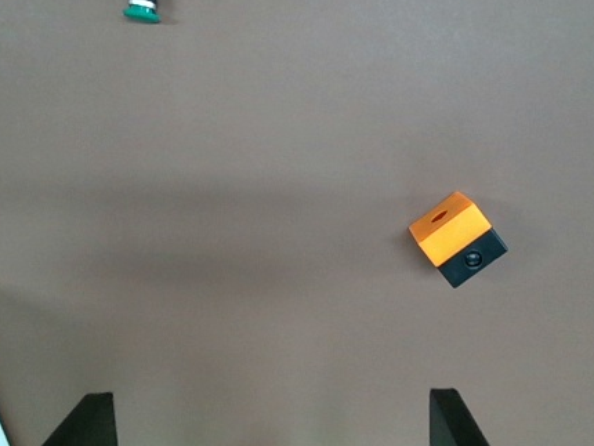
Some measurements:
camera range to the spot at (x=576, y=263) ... 63.4 cm
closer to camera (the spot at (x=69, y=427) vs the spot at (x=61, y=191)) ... the spot at (x=69, y=427)
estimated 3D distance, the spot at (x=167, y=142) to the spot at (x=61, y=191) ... 14.6 cm
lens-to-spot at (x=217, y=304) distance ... 67.3 cm
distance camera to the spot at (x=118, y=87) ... 61.6 cm
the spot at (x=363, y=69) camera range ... 59.5 cm
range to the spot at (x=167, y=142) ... 62.8 cm
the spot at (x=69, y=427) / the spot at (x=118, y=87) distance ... 54.7 cm
